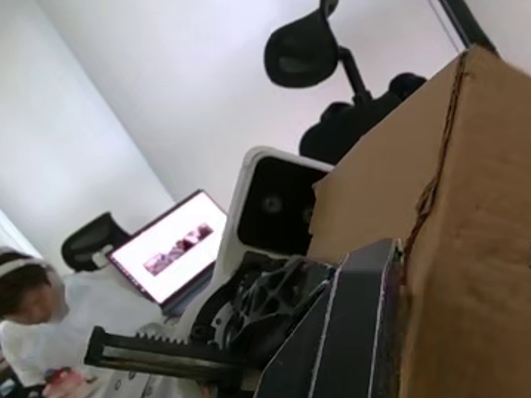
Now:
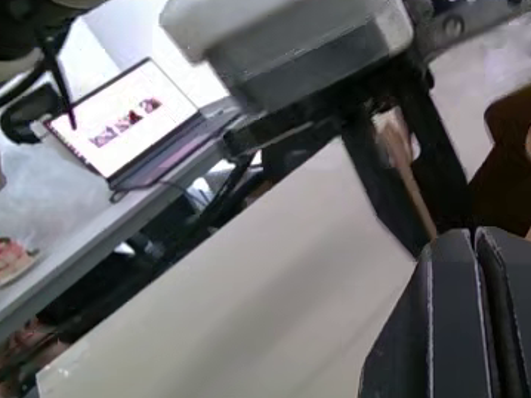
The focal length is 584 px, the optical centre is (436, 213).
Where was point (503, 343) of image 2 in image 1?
on the gripper
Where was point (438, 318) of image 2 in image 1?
on the gripper
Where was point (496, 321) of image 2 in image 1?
on the gripper
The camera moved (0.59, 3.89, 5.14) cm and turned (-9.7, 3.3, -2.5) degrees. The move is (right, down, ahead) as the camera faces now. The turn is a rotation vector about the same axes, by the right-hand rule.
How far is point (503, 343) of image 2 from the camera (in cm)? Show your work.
Same point in image 1: it moves with the camera, so can't triangulate
Estimated depth ≈ 6.7 cm
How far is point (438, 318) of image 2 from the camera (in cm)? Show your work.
Same point in image 1: it moves with the camera, so can't triangulate
Estimated depth ≈ 6.9 cm
